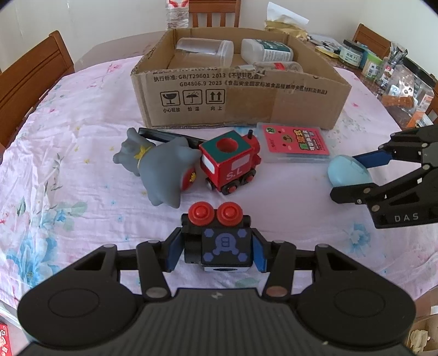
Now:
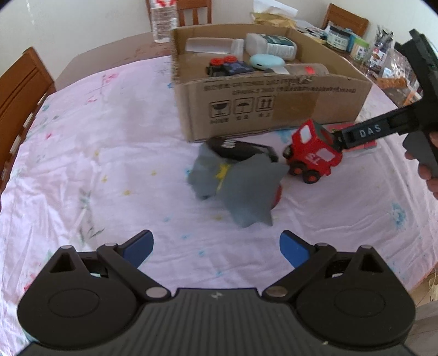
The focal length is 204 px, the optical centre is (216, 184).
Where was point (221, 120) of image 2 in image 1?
[173, 109]
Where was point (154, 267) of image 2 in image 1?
[83, 222]
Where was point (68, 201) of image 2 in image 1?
[46, 162]
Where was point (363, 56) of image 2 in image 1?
[376, 73]
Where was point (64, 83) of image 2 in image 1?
[80, 67]
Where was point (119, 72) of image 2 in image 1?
[122, 64]
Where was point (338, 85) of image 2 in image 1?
[301, 83]
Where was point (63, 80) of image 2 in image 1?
[81, 64]
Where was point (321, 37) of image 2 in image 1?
[334, 51]
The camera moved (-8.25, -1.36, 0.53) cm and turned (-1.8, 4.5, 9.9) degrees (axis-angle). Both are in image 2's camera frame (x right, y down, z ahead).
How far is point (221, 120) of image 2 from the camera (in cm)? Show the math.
Match in image 1: (173, 109)
Lens distortion: small
Without the rotation = (173, 109) rotated by (1.8, -4.5, -9.9) degrees = (142, 110)
Disparity in x = 142 - 221 = -79 px
Pixels from centre = 142 - 216 = -74 px
Depth = (focal length · move right - pixels from centre · move ahead) / disparity = (204 · (-8.25) - (-74) · 0.53) / (-79) = (-1683 - (-39.22)) / (-79) = -1643.78 / (-79) = 20.8 cm
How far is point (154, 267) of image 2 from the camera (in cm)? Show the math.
Match in image 1: (83, 222)
Lens distortion: too large to triangulate
Estimated depth ≈ 14.9 cm
